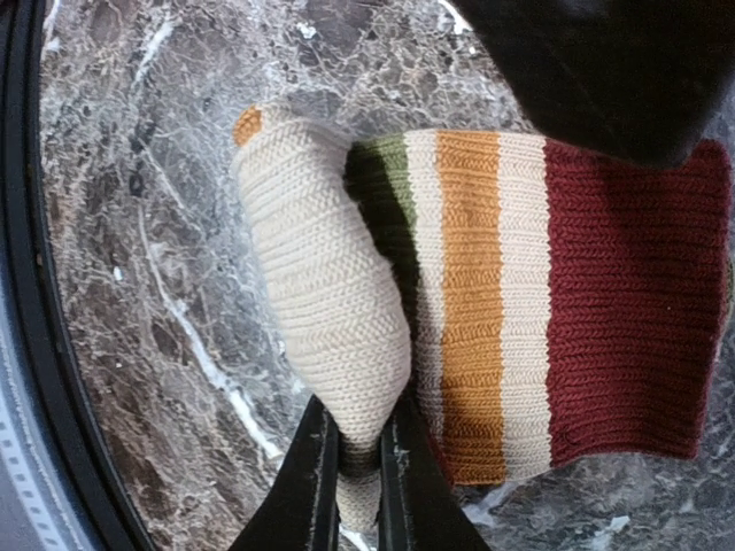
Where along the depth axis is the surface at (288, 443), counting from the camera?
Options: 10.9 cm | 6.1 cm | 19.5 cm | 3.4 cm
10.9 cm
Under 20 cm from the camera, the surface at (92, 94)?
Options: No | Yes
Yes
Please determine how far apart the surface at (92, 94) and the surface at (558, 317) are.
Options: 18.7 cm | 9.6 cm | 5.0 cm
18.7 cm
